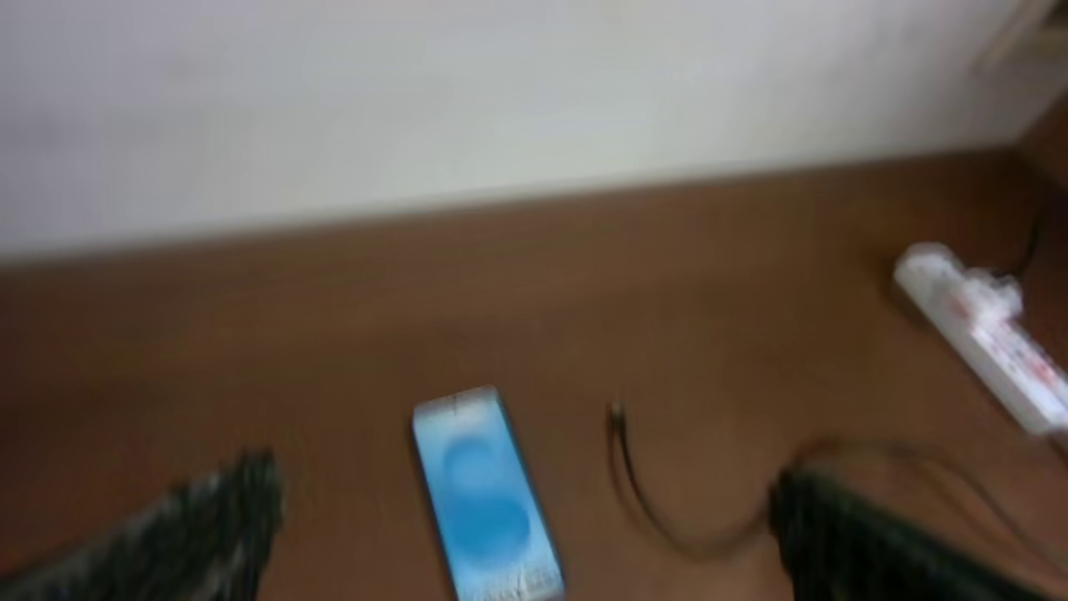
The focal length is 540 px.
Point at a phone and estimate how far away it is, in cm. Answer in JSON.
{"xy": [488, 511], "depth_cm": 41.1}
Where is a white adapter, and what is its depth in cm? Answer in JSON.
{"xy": [970, 303], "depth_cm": 54.3}
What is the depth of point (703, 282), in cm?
59.6
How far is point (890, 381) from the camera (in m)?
0.542
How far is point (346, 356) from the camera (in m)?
0.485
